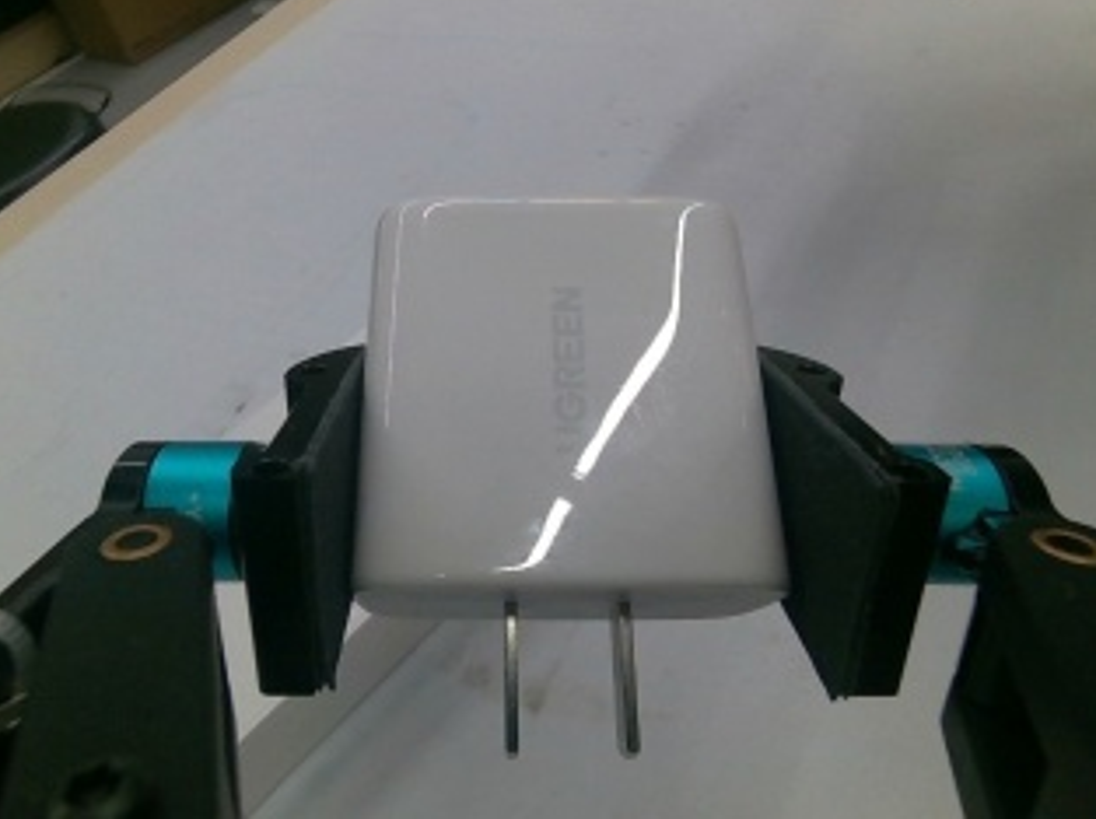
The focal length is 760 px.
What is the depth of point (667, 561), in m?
0.083
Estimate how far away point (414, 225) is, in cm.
10.1
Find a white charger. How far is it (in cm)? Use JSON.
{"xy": [565, 495], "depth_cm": 8.6}
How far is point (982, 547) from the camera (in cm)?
7.6
